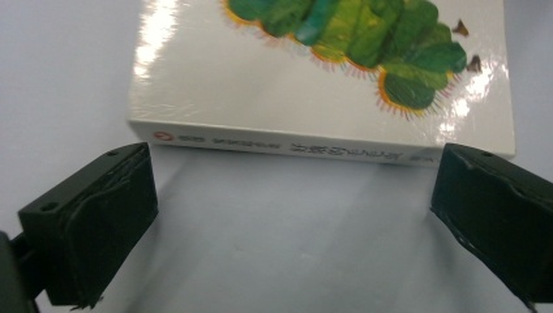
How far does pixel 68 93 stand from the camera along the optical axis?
10.9cm

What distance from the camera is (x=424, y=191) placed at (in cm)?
9.7

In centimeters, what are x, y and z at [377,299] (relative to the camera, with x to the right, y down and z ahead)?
(3.0, 4.2, 8.3)

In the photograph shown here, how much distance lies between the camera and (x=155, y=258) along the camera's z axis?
8.6cm

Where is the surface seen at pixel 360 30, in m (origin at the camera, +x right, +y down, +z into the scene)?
(0.031, -0.045, 0.102)

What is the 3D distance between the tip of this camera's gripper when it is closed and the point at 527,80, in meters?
0.104

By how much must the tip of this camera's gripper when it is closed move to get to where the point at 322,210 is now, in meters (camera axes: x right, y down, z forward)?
(0.005, 0.011, -0.019)

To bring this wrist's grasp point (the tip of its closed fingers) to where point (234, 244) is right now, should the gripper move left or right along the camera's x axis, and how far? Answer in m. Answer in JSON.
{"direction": "left", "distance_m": 0.023}

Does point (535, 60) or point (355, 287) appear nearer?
point (355, 287)

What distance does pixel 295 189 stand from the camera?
0.096 m

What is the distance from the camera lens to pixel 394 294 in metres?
0.083

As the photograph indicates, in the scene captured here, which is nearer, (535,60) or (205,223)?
(205,223)

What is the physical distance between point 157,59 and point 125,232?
0.193ft

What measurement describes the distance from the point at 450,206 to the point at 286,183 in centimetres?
4.9

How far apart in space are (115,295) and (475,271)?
0.108 meters

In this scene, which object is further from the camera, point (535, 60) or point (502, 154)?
point (535, 60)

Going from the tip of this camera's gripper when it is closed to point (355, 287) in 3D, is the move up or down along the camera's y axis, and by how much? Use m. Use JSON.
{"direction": "down", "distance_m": 0.033}

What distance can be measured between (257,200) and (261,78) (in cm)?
4.0

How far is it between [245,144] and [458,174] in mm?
62

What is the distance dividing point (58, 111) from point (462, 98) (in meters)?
0.145

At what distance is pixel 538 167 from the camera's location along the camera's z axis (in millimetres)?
102

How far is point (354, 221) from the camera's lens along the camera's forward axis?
0.092 m

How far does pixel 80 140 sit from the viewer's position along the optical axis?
0.331 ft

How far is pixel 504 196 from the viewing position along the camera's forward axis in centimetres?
6.3

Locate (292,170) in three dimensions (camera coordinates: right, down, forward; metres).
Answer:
(0.006, 0.005, 0.099)
